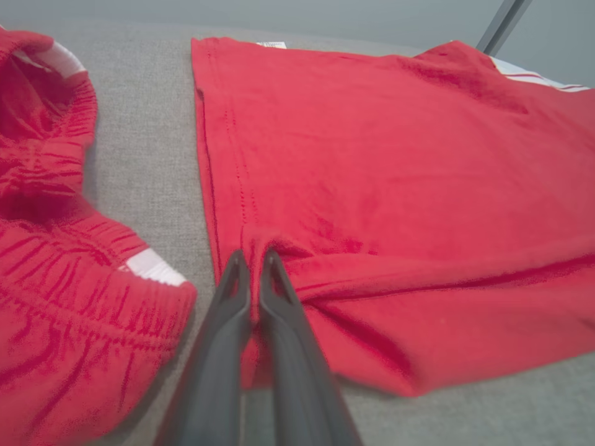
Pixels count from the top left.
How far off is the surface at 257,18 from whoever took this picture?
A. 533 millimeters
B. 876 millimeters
A
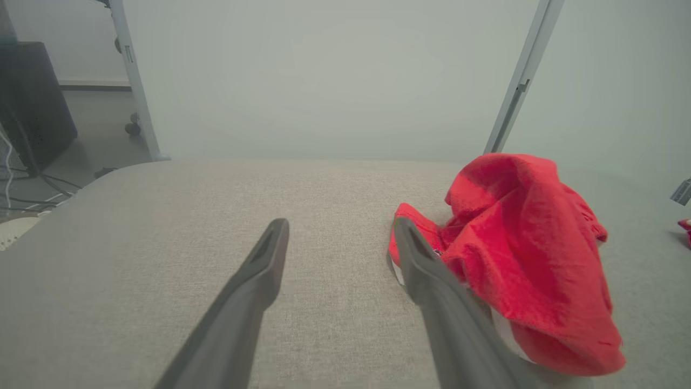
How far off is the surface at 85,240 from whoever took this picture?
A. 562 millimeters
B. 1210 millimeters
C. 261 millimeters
C
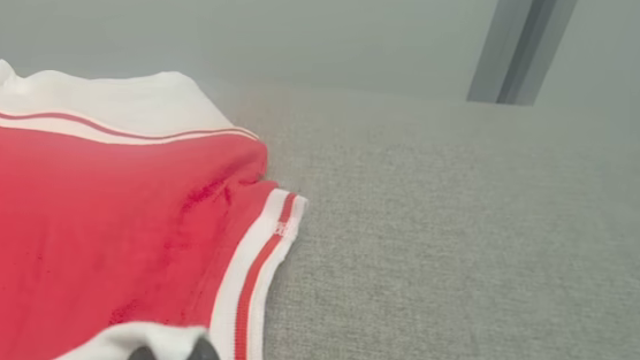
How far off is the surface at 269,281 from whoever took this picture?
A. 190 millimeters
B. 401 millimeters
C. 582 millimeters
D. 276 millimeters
A
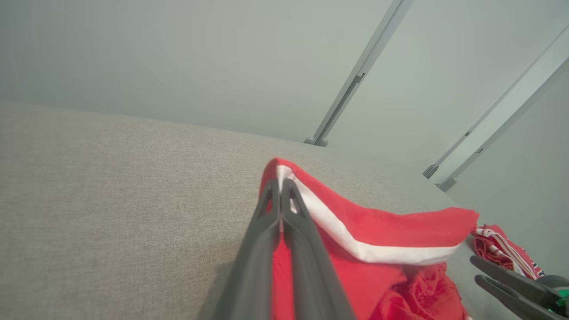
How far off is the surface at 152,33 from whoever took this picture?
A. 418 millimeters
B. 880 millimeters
A
